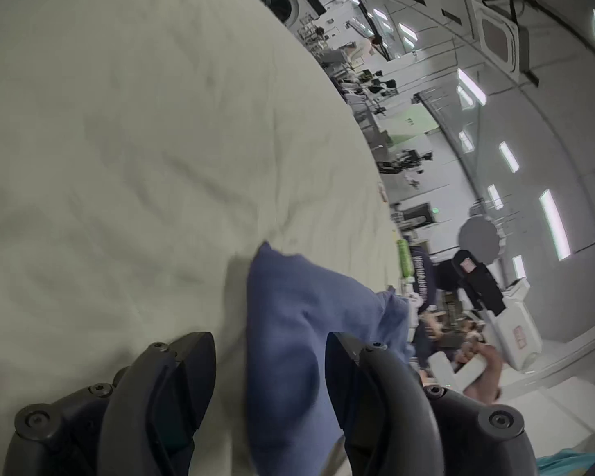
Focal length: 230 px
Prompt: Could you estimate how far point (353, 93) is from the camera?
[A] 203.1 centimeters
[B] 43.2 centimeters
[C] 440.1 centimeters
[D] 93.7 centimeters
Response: C

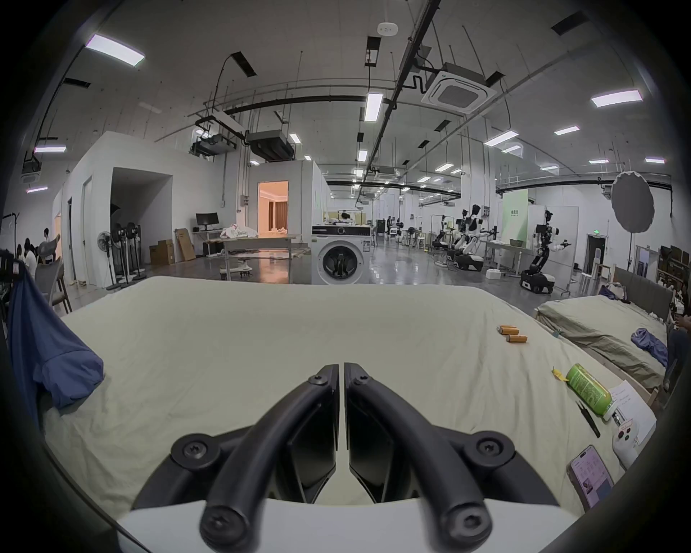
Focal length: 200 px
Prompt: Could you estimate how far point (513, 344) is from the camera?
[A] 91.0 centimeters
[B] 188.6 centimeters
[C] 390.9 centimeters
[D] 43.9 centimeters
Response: D

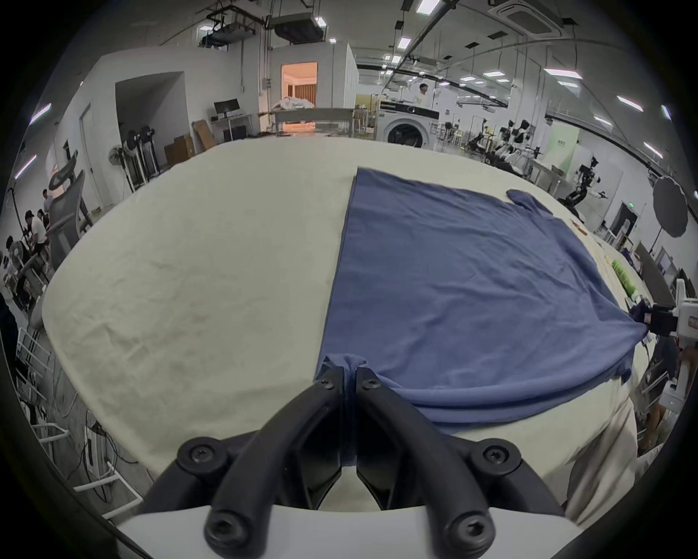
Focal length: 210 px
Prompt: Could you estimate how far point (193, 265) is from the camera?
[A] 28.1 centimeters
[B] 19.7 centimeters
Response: B

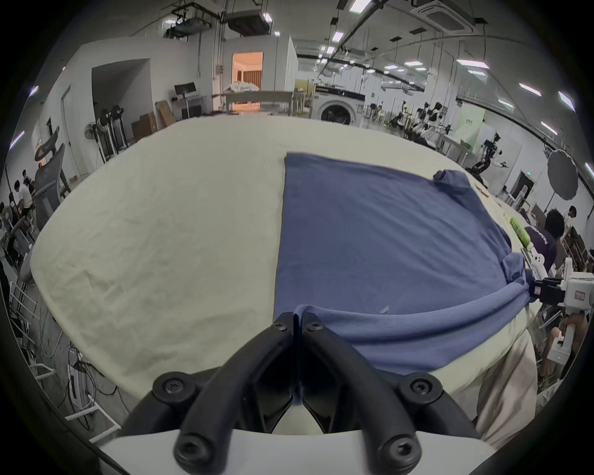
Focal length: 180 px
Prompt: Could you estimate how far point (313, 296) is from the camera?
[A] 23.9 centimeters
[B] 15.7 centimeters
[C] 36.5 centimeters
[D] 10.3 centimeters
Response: B

